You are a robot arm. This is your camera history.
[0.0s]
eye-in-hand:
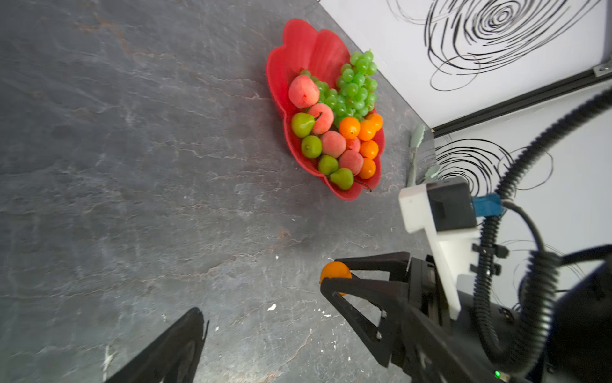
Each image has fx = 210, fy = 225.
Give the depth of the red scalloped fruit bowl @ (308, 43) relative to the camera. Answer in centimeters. 31.9cm
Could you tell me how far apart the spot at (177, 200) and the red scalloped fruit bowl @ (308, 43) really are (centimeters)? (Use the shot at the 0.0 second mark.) 27.5cm
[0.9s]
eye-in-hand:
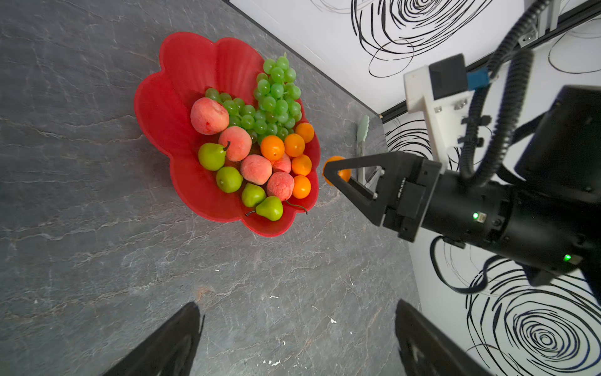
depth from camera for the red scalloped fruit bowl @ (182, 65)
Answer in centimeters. 23.9cm
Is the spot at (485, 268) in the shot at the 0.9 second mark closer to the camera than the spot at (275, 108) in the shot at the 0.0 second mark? no
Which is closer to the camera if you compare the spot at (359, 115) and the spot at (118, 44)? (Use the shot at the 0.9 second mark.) the spot at (118, 44)
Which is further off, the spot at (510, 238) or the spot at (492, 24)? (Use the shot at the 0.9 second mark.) the spot at (492, 24)
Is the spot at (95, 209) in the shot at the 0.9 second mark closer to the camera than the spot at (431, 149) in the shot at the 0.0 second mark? yes
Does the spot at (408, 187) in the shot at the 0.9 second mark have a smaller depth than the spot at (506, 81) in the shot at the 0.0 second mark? yes
